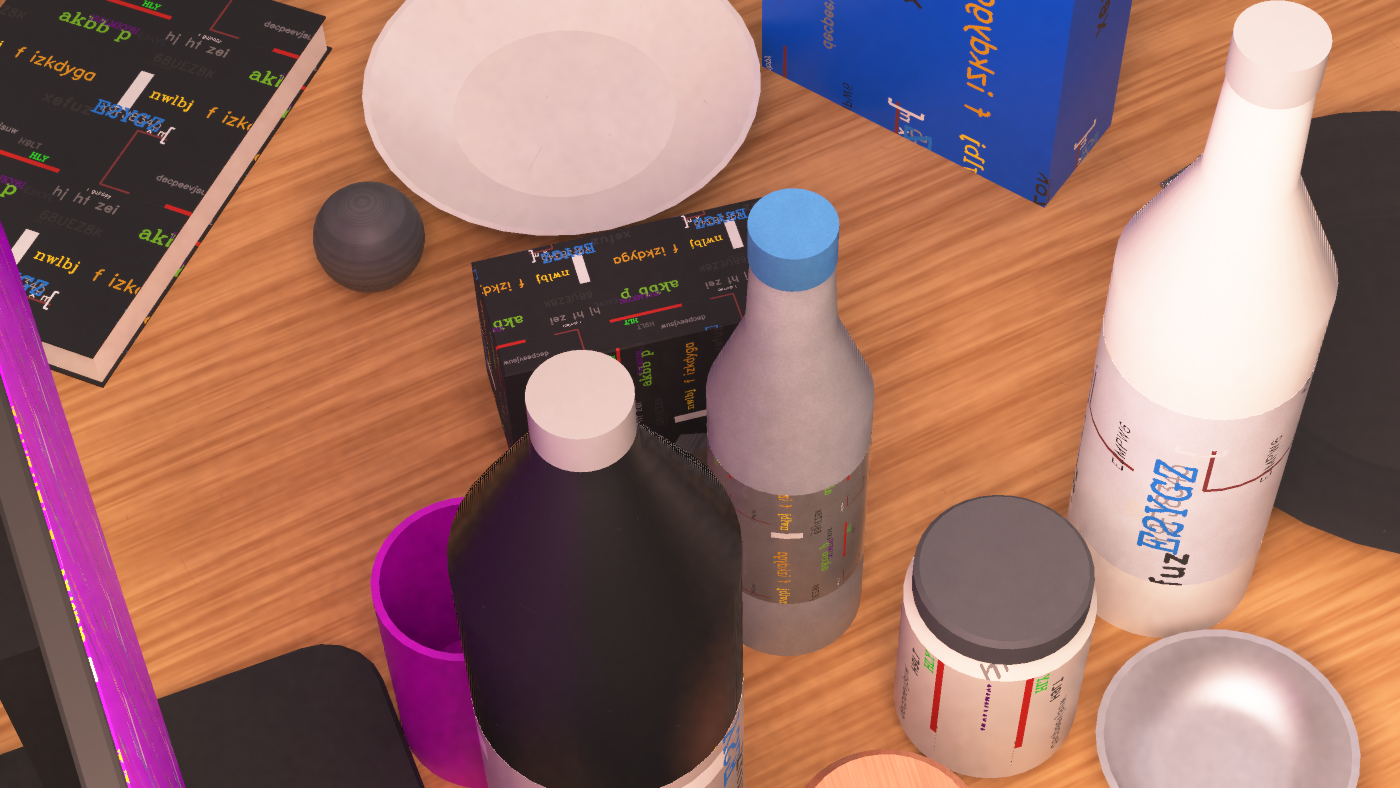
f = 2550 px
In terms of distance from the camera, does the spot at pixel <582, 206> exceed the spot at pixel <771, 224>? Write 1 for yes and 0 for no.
1
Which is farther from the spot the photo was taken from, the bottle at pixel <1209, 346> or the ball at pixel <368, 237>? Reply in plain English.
Between the ball at pixel <368, 237> and the bottle at pixel <1209, 346>, the one that lies farther from the camera is the ball.
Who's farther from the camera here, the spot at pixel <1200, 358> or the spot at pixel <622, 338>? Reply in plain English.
Comparing the spot at pixel <622, 338> and the spot at pixel <1200, 358>, the more distant object is the spot at pixel <622, 338>.
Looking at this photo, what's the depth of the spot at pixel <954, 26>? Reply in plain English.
The distance from the camera to the spot at pixel <954, 26> is 108.0 cm.
